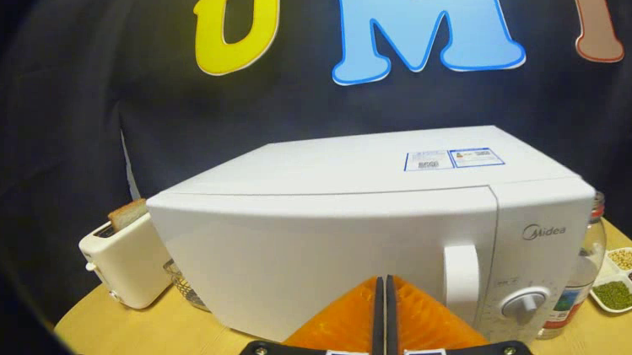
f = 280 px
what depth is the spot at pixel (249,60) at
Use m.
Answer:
0.569 m.
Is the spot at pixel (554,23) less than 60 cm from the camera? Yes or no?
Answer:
Yes.
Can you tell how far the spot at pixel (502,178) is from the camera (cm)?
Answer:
14.6 cm.
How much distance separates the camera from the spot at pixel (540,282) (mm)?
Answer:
130 mm.
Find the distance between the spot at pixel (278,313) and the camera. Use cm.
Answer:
23.7 cm.
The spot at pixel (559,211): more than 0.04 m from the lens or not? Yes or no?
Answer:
Yes.
